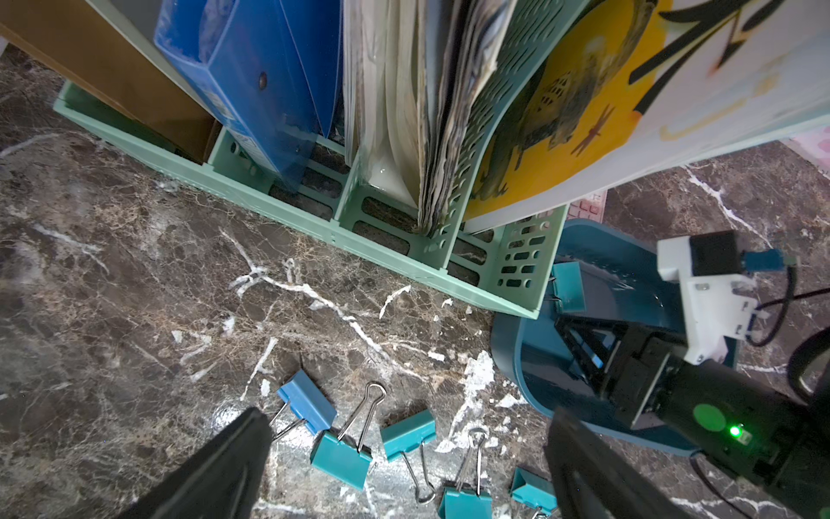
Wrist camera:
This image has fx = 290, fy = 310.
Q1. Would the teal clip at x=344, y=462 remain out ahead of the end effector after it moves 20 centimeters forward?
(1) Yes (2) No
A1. (2)

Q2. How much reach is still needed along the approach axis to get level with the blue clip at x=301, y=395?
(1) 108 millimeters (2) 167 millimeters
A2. (1)

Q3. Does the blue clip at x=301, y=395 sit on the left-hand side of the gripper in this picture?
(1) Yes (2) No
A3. (1)

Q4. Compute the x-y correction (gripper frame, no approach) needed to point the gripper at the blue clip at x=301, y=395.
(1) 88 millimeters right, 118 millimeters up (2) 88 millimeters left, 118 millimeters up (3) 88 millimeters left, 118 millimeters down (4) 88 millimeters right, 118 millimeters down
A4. (3)

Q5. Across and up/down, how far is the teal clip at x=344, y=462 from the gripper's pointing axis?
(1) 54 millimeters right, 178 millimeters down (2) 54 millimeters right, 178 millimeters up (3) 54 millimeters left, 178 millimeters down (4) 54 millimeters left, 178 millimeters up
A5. (3)

